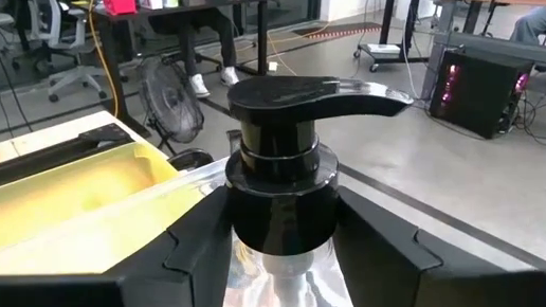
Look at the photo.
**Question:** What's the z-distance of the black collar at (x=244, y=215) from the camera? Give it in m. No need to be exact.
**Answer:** Roughly 0.09 m from the viewpoint.

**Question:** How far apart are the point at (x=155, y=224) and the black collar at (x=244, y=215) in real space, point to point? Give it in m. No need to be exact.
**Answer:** Just about 0.14 m.

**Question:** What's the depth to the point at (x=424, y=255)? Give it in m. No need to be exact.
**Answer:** Estimated at 0.07 m.

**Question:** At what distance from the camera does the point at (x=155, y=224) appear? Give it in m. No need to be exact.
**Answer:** Depth: 0.21 m.

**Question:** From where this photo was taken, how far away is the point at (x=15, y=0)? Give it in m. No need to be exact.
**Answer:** I'd estimate 2.79 m.

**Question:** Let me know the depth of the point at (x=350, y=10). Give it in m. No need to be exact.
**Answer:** Around 5.04 m.

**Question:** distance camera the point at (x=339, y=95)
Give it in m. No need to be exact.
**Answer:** Estimated at 0.08 m.

